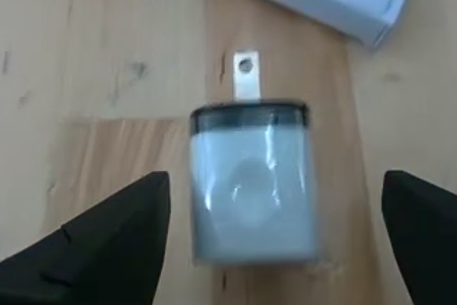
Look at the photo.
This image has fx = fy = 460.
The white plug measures 0.03 m across.
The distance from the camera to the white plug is 0.10 m.
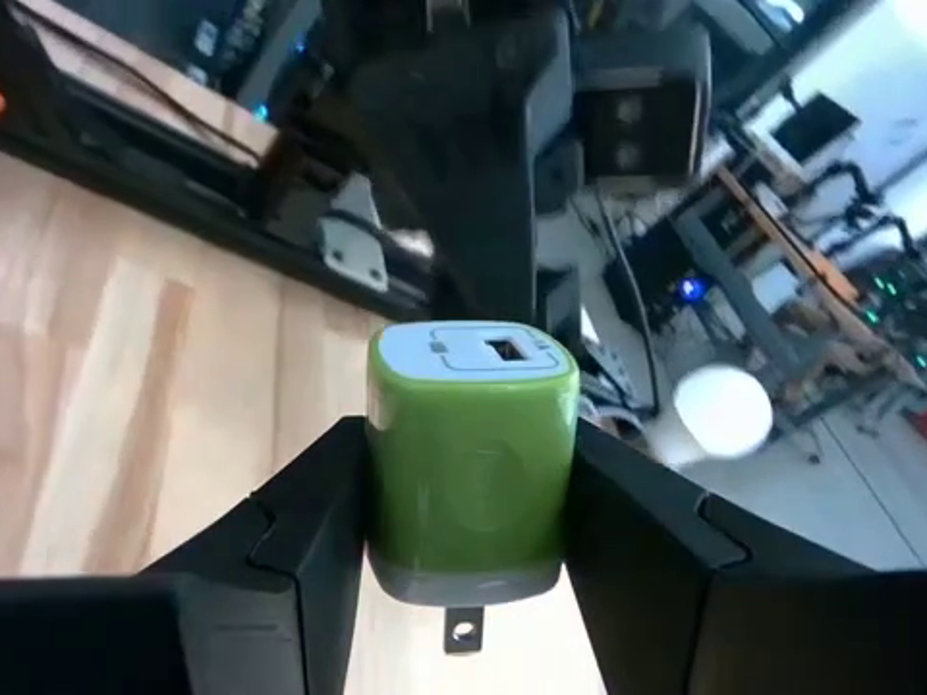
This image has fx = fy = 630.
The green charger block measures 0.03 m across.
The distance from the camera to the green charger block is 0.08 m.
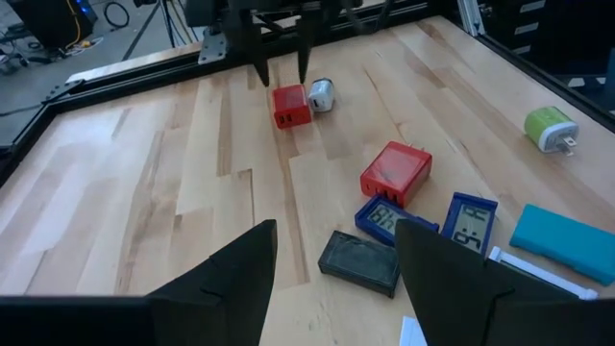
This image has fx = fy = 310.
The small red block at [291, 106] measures 0.04 m across.
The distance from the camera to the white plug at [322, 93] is 0.40 m.
